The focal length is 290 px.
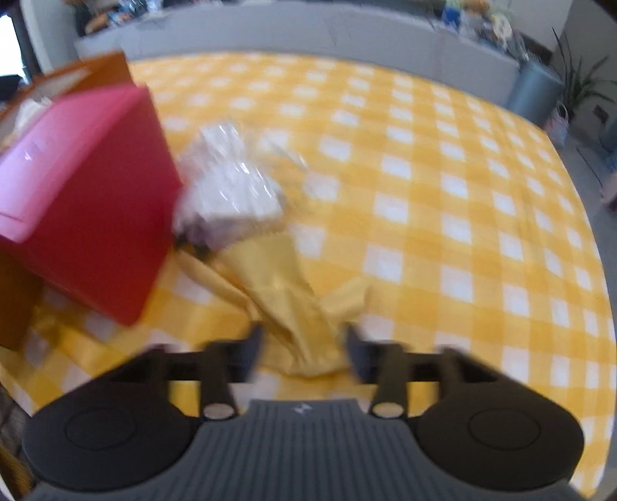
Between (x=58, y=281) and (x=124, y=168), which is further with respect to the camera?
(x=124, y=168)

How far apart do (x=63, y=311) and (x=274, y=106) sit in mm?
295

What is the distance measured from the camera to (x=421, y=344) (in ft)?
0.573

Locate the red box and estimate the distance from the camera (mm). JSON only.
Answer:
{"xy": [85, 204], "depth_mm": 103}

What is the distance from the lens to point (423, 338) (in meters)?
0.176

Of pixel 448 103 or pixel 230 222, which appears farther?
pixel 448 103

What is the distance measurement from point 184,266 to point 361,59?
4.898 ft

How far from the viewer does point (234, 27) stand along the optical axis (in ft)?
3.767

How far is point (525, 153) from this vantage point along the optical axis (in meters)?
0.291

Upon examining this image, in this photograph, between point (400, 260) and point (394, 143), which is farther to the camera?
point (394, 143)

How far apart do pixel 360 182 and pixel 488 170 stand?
162 mm

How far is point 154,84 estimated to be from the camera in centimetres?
33.5

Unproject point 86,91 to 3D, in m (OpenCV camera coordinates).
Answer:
(-0.194, -0.149, 0.164)

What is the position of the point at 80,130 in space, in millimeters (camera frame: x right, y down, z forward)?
(-121, -69, 107)

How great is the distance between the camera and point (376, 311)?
0.606ft

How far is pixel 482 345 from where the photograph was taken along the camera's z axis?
17.3cm

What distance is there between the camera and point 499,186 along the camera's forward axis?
0.823 ft

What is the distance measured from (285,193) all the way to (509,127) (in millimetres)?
370

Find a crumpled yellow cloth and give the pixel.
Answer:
(285, 289)
